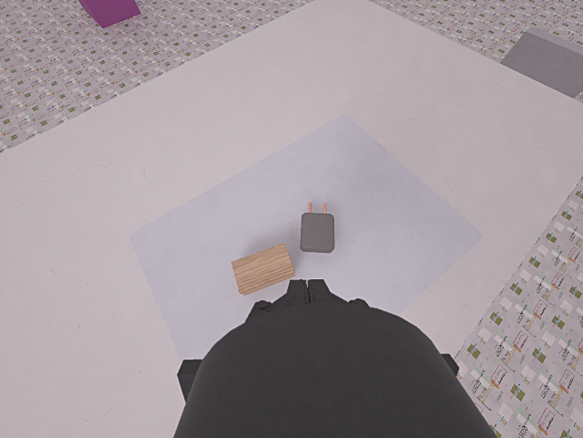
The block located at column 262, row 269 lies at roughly 9.1in from the camera.
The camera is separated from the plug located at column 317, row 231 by 10.1in.
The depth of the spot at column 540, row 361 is 38.3in.
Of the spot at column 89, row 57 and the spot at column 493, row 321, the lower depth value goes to the spot at column 493, row 321.
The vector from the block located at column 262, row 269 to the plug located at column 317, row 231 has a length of 3.0in.
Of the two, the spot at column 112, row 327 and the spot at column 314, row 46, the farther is the spot at column 314, row 46.
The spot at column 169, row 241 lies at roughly 10.8in from the camera.
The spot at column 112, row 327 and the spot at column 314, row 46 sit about 21.9in from each other.
